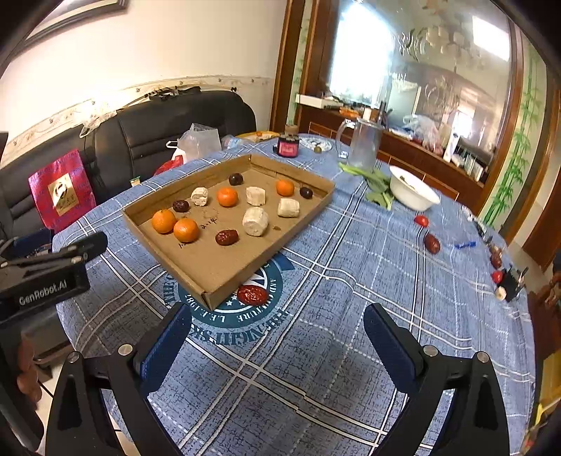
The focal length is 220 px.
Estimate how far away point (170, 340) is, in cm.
7.7
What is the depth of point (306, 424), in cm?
13.1
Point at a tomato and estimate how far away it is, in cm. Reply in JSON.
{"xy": [419, 219], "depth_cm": 37.8}
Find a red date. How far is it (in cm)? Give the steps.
Location: (252, 295)
Endpoints: (237, 295), (268, 295)
Apparent size = 268 - 237 = 31 px
True size: about 3.2 cm
Depth = focal length * true size / apparent size = 220 * 3.2 / 31 = 22.7 cm
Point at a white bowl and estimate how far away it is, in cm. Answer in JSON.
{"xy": [406, 186], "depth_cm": 39.6}
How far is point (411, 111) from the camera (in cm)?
253.8
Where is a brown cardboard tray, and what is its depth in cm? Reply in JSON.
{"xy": [209, 269], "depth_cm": 24.4}
